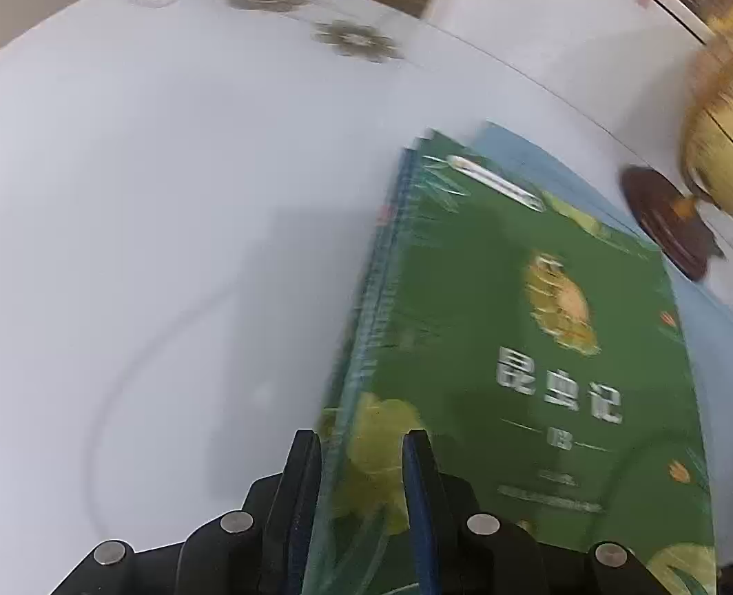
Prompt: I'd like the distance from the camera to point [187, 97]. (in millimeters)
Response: 229 mm or so.

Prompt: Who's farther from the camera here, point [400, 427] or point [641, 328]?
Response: I think point [641, 328].

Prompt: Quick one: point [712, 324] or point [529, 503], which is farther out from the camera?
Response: Looks like point [712, 324].

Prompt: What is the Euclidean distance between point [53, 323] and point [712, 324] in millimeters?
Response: ~464 mm

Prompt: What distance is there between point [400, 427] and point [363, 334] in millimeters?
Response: Estimated: 36 mm.

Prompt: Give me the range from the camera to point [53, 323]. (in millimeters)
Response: That's 142 mm.

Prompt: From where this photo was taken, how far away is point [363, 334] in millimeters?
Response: Roughly 151 mm from the viewpoint.

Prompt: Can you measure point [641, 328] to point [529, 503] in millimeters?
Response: They're about 118 mm apart.

